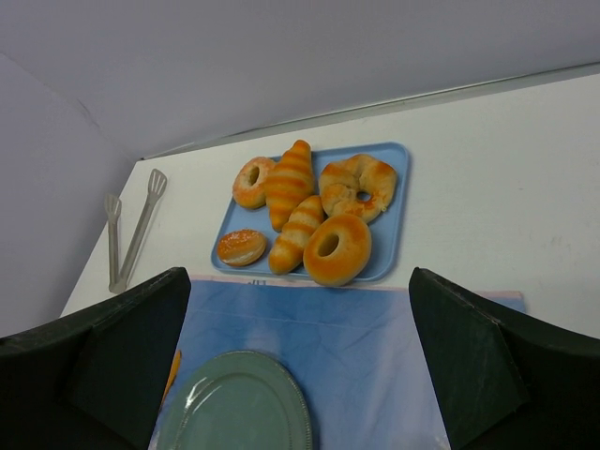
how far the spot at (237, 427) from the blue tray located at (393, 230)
311 millimetres
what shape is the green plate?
round
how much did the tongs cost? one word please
unknown
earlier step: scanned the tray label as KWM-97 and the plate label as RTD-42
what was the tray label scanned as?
the tray label was scanned as KWM-97.
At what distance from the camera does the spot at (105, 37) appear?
642 millimetres
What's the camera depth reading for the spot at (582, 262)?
364 millimetres
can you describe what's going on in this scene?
a white table holds several baked goods, metal tongs, a round plate and a blue sheet. the black jaws of a gripper poke in from the lower left and right, and there's a plain pale grey surface behind the table.
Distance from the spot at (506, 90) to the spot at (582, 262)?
276 millimetres
